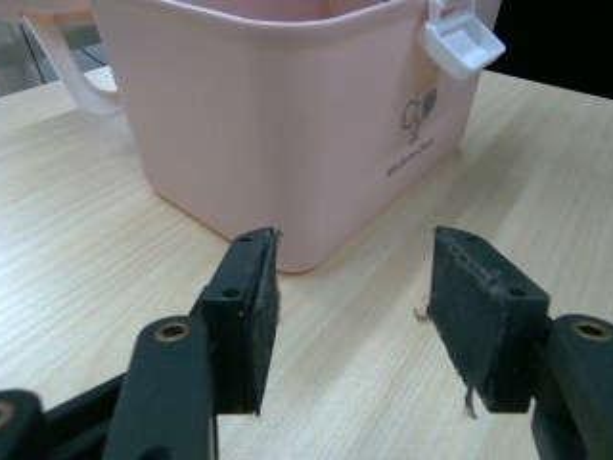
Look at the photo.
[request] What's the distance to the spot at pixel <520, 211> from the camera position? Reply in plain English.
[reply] Seen from the camera, the spot at pixel <520, 211> lies at a depth of 27.3 cm.
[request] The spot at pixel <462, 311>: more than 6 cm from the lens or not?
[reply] Yes.
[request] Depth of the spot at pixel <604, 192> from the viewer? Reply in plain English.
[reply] The distance between the lens and the spot at pixel <604, 192> is 29.1 cm.
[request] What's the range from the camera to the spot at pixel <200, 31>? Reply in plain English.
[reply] Along the camera's viewing axis, the spot at pixel <200, 31> is 16.0 cm out.
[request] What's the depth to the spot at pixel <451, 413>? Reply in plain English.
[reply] In this image, the depth of the spot at pixel <451, 413> is roughly 16.8 cm.
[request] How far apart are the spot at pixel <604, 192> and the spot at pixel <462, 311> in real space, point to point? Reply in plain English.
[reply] The distance from the spot at pixel <604, 192> to the spot at pixel <462, 311> is 28.0 cm.
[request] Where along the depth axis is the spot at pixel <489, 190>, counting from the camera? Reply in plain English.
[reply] From where the picture was taken, the spot at pixel <489, 190> is about 29.2 cm away.
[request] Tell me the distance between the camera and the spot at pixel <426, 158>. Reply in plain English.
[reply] The spot at pixel <426, 158> has a depth from the camera of 27.9 cm.
